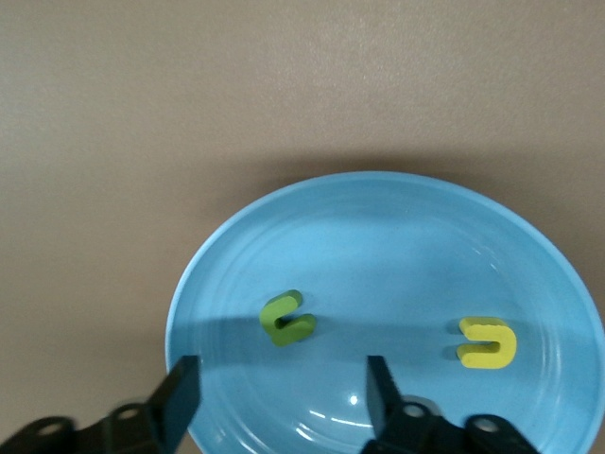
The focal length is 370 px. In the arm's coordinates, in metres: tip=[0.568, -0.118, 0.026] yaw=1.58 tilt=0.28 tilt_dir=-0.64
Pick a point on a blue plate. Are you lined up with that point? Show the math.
Blue plate: pixel (397, 236)
Going straight down, the gripper lands at: (291, 343)
Gap right in the image ≈ 0.050 m
Gap up in the image ≈ 0.056 m
Image right, in the arm's axes = (cos(yaw), sin(yaw)) = (cos(1.58), sin(1.58)) = (-0.009, 1.000)
Image up, in the arm's axes = (-sin(yaw), cos(yaw)) = (-1.000, -0.009)
Move = gap right × image right + gap up × image up = 0.050 × (-0.009, 1.000) + 0.056 × (-1.000, -0.009) = (-0.056, 0.049) m
Target = tip + move = (0.568, -0.118) + (-0.056, 0.049) = (0.512, -0.069) m
Length of the move = √((-0.056)² + 0.049²) = 0.074 m
Lined up (within 0.02 m)? 0.074 ≥ 0.02, so no
